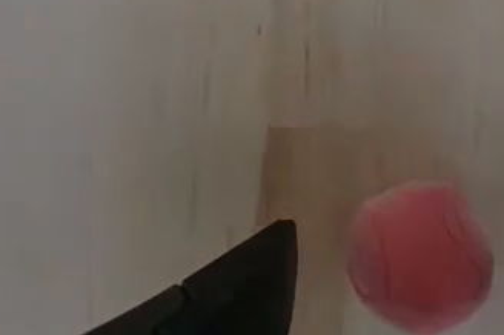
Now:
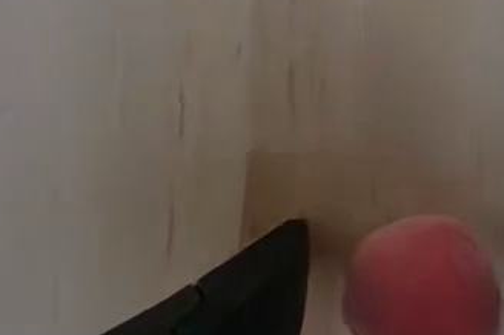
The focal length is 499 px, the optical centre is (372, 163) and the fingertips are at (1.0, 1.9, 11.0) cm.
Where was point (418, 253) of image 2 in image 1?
[420, 217]
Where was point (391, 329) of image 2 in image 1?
[390, 284]
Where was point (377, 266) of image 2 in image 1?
[382, 228]
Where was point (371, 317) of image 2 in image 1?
[371, 274]
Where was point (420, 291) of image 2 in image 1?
[421, 248]
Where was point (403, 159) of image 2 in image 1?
[406, 135]
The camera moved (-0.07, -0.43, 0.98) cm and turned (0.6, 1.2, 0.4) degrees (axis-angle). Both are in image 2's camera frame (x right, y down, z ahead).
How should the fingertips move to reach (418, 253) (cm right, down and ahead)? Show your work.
In image 1: (420, 217)
Lens distortion: small
With the camera's turn undone = (420, 217) rotated by (-0.6, -1.2, -0.4) degrees = (410, 222)
Parallax in y = 222 − 253 = -31 px
Pixels from centre = 222 − 163 = 59 px
Depth = (focal length × move down − pixels from centre × move ahead) / parallax = (499 × (-0.43) − 59 × 0.98) / (-31) = (-214.57 − 57.82) / (-31) = -272.39 / (-31) = 8.8 cm
Right of the camera = (x − centre x) × depth / focal length = (418 − 372) × 8.8 / 499 = 0.8 cm
Down from the camera = (y − centre y) × depth / focal length = (253 − 163) × 8.8 / 499 = 1.6 cm
Offset = (right, down, depth) − fingertips = (0.8, 1.6, 8.8) − (1.0, 1.9, 11.0) = (-0.2, -0.3, -2.2) cm
Would the fingertips close on that exact spot? maybe
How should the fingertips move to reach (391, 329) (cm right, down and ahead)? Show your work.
In image 1: (390, 284)
Lens distortion: small
With the camera's turn undone = (390, 284) rotated by (-0.6, -1.2, -0.4) degrees = (380, 289)
Parallax in y = 289 − 329 = -40 px
Pixels from centre = 289 − 163 = 126 px
Depth = (focal length × move down − pixels from centre × move ahead) / parallax = (499 × (-0.43) − 126 × 0.98) / (-40) = (-214.57 − 123.48) / (-40) = -338.05 / (-40) = 8.5 cm
Right of the camera = (x − centre x) × depth / focal length = (391 − 372) × 8.5 / 499 = 0.3 cm
Down from the camera = (y − centre y) × depth / focal length = (329 − 163) × 8.5 / 499 = 2.8 cm
Offset = (right, down, depth) − fingertips = (0.3, 2.8, 8.5) − (1.0, 1.9, 11.0) = (-0.7, 0.9, -2.5) cm
Would the fingertips close on that exact spot? maybe
